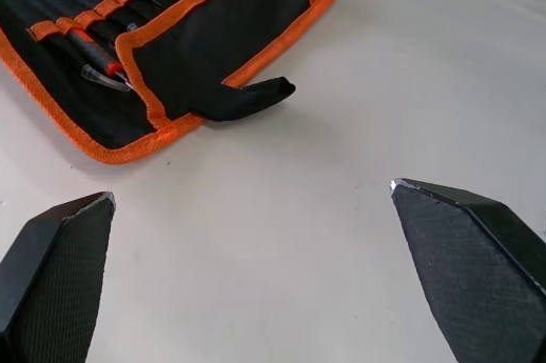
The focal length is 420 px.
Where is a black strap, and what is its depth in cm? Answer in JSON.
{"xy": [225, 102], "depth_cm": 22.0}
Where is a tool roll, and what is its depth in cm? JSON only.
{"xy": [135, 31], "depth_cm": 23.0}
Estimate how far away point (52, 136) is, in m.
0.204
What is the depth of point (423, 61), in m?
0.265
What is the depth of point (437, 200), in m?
0.083
